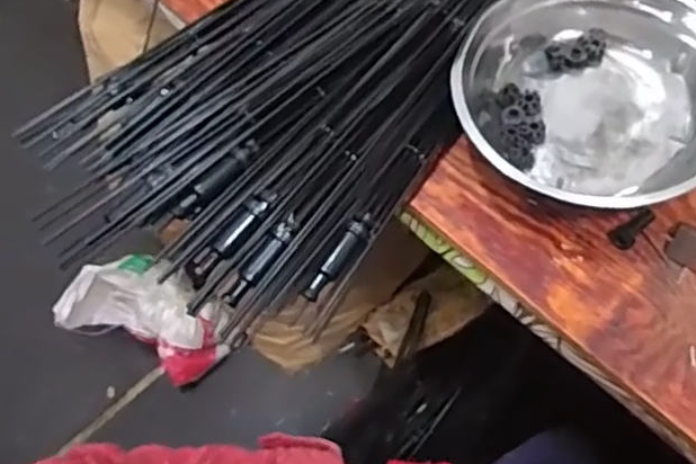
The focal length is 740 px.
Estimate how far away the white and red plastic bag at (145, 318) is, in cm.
125.8
